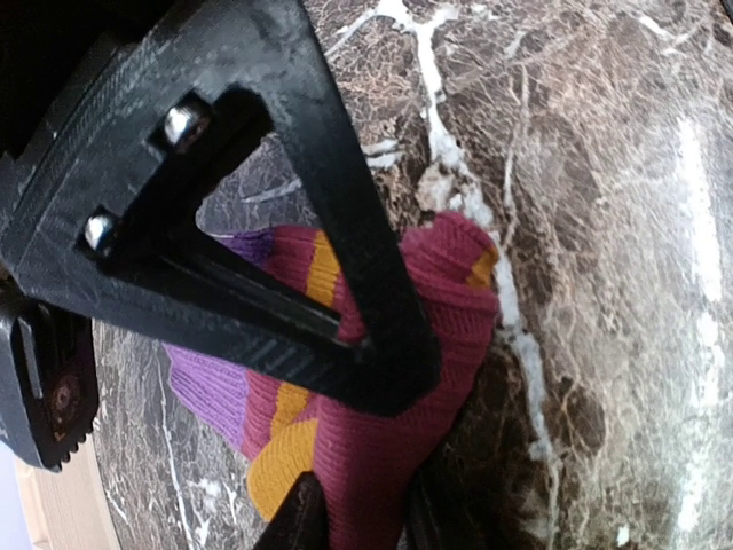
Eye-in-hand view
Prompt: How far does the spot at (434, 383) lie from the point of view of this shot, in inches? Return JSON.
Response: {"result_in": 2.9}

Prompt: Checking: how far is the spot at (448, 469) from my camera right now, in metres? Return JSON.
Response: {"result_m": 0.093}

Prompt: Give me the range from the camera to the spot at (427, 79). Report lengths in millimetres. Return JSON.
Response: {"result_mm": 113}

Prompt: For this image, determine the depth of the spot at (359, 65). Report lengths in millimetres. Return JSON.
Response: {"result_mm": 130}

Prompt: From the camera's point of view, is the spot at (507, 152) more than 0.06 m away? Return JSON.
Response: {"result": true}

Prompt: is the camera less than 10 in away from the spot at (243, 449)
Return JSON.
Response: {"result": true}

